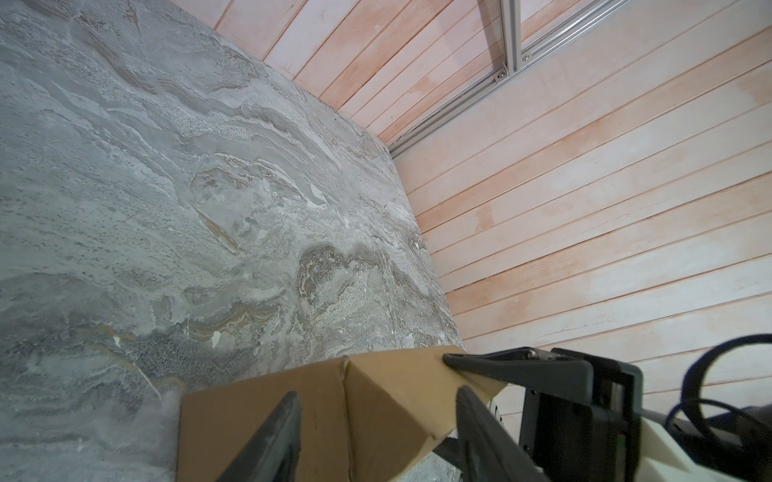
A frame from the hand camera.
- how should u move the fingers to reach the cardboard at [376, 400] (side, height, depth)
(in centimeters)
- 0.1 centimetres to the left, 1.9 centimetres down and 1.3 centimetres forward in the gripper frame.
